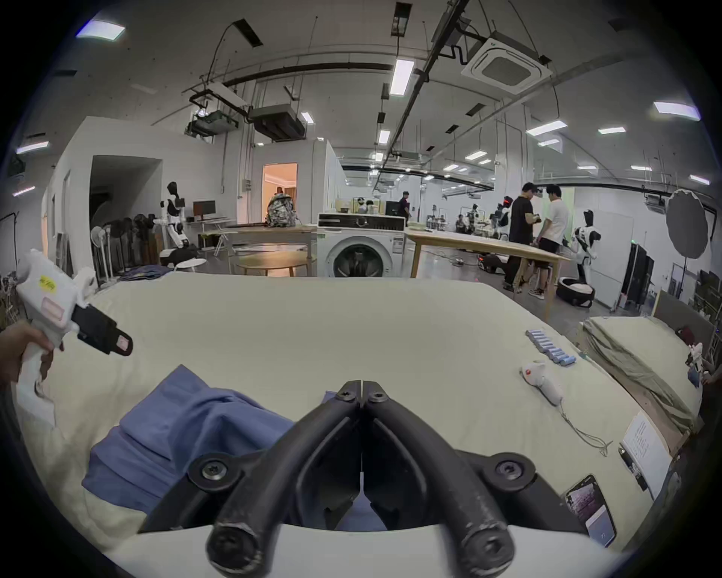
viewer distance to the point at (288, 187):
6.28 metres
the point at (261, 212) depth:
5.98 metres
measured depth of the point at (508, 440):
0.23 metres
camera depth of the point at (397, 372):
0.40 metres
